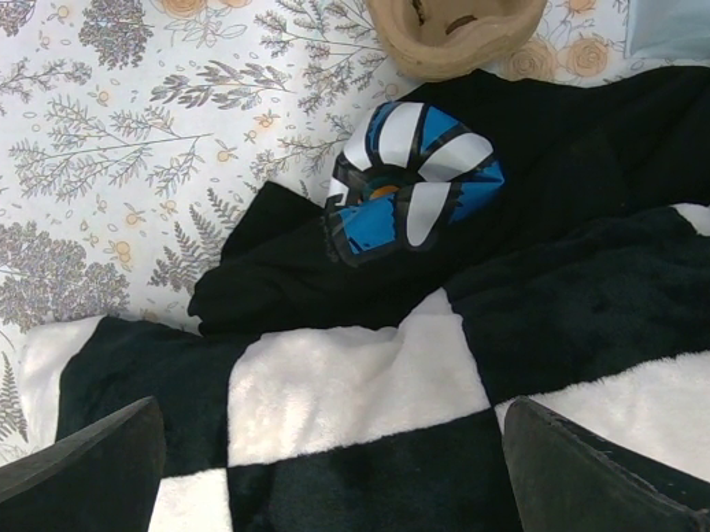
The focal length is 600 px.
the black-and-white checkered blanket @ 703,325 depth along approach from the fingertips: 9.2 cm
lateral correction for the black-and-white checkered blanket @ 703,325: right
